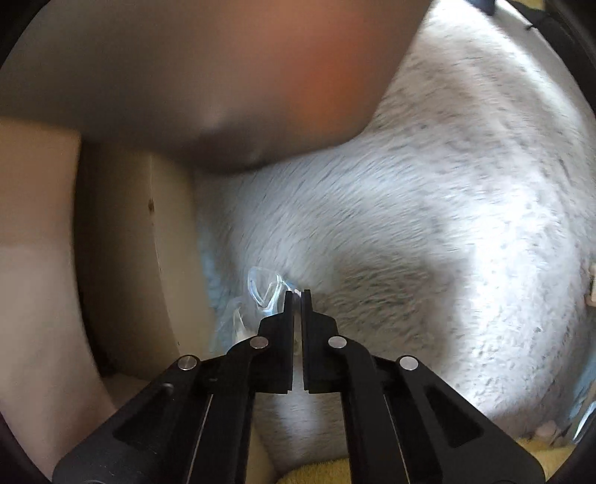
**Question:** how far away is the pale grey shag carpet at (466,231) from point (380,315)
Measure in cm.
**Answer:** about 7.0 cm

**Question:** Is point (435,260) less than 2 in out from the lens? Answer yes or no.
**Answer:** no

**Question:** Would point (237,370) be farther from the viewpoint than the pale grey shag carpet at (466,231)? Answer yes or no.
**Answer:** no

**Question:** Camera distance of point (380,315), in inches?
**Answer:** about 4.6 in

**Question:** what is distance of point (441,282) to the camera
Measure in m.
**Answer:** about 0.110 m

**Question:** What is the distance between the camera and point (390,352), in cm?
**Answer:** about 11.5 cm

